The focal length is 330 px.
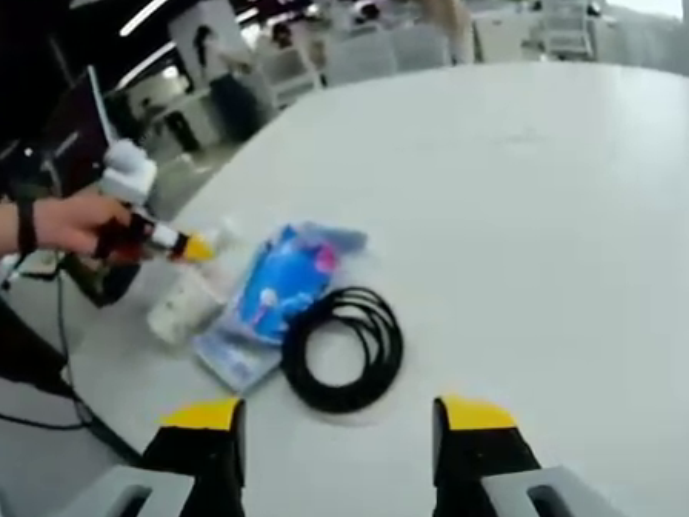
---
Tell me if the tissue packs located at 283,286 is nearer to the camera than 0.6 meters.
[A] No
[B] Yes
[B]
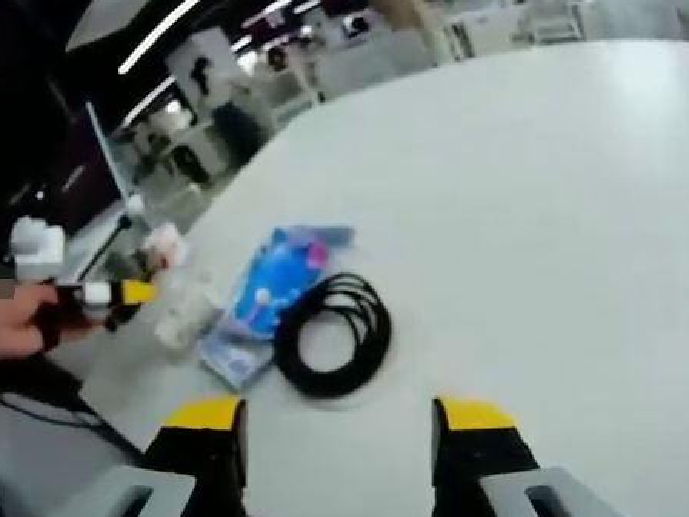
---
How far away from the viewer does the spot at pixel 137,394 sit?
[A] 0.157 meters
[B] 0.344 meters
[B]
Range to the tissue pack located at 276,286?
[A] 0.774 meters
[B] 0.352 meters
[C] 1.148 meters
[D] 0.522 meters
[B]
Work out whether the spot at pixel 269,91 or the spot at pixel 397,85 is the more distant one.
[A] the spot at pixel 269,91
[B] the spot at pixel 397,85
[A]
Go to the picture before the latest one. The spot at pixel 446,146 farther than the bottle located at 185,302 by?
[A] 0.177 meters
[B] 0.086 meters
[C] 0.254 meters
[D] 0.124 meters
[A]
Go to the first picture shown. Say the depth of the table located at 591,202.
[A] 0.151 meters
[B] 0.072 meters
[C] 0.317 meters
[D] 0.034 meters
[C]
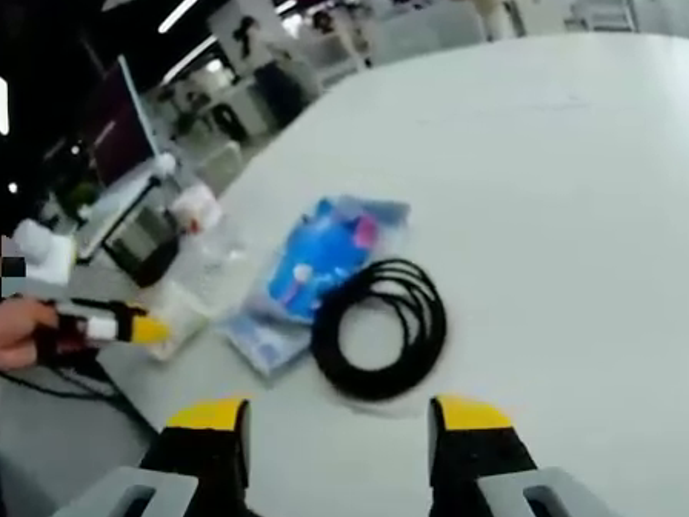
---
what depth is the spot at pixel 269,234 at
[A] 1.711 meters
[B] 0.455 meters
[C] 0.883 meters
[B]
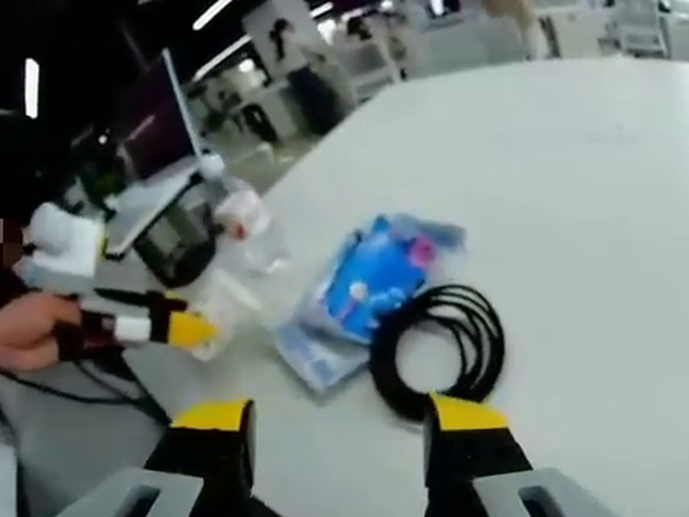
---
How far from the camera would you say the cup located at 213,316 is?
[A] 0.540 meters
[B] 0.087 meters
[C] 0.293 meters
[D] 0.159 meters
[C]
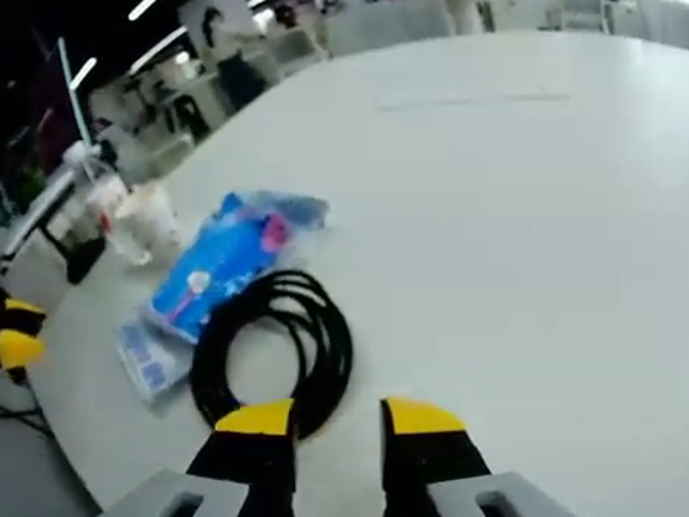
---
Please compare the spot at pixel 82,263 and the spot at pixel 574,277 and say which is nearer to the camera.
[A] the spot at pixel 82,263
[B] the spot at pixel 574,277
[B]
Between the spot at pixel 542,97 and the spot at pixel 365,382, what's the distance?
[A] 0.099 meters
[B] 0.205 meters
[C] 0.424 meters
[C]
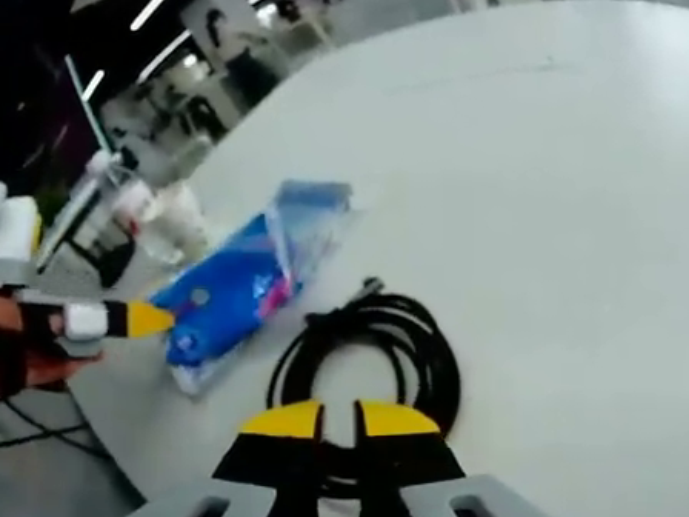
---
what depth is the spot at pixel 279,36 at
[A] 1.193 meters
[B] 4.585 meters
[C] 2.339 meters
[C]
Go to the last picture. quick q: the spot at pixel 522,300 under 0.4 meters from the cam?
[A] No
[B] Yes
[B]
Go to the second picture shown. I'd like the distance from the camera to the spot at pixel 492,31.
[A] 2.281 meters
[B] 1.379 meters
[A]
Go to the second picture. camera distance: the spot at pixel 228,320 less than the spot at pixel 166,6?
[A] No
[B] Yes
[B]
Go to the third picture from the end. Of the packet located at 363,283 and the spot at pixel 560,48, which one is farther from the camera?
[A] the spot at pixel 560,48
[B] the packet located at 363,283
[A]
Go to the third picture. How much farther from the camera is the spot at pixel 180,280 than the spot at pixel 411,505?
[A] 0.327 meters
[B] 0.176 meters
[A]
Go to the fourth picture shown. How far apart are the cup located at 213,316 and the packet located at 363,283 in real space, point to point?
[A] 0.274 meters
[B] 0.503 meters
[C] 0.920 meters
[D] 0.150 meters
[D]
